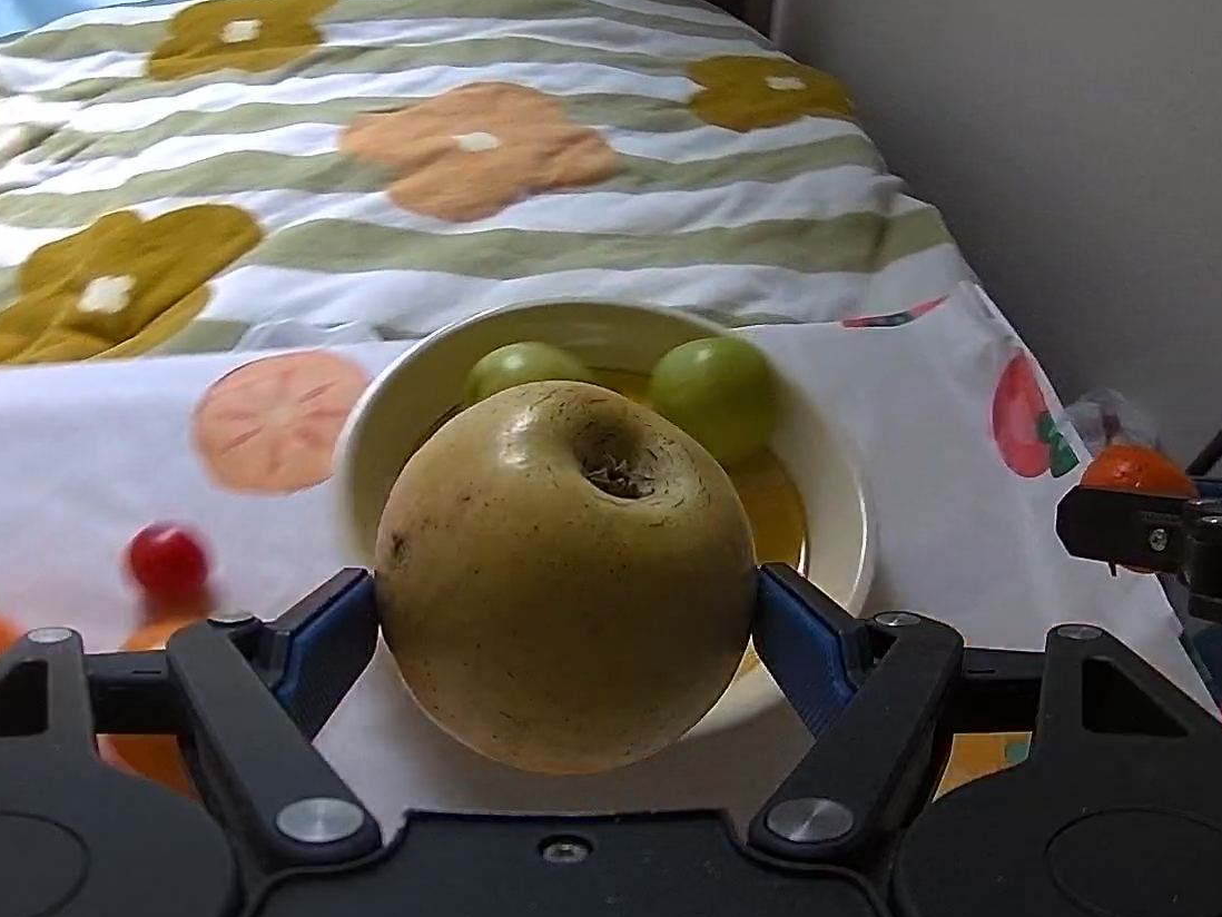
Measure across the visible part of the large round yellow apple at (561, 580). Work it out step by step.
Actual size ≈ 6.4 cm
Edges: (428, 714), (697, 445)
Size in pixels = √((697 − 428)² + (714 − 445)²) = 380 px
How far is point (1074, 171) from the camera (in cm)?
80.0
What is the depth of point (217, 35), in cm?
103.1
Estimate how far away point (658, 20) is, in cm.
116.2
